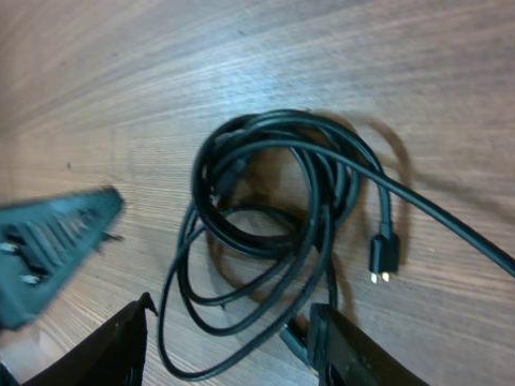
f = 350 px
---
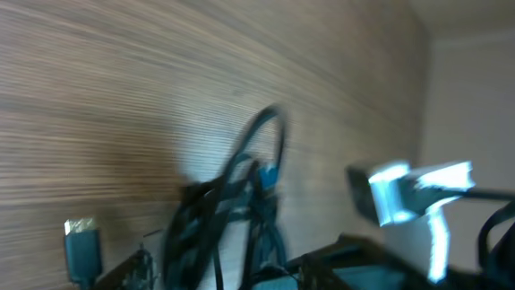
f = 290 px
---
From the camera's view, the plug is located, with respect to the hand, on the left.
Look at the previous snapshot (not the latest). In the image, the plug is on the right.
